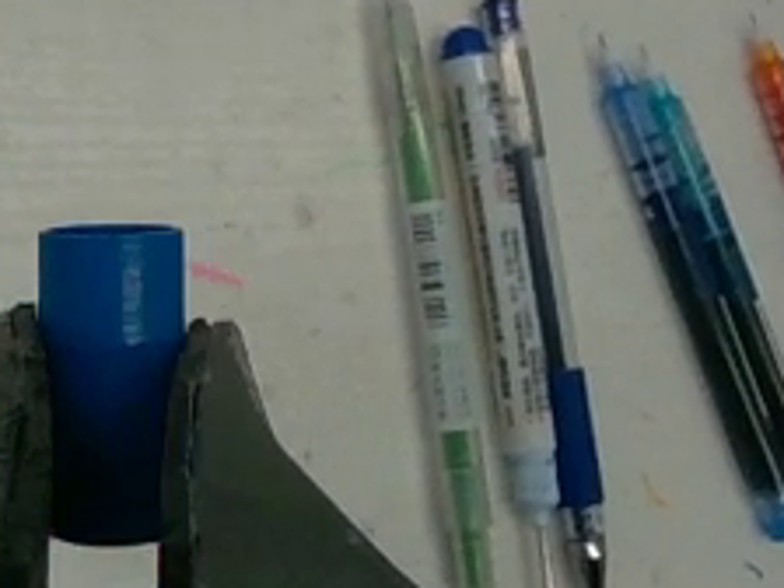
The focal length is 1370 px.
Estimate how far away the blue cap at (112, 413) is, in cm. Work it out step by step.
Real span ≈ 3.1 cm
Endpoints: (112, 225), (112, 544)
Span in the image = 544 − 225 = 319 px
Distance from the camera = focal length × real span / span in the image = 1370 × 3.1 / 319 = 13.3 cm
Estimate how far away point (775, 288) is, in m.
0.327
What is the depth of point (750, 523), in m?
0.313
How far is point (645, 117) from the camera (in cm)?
31.5
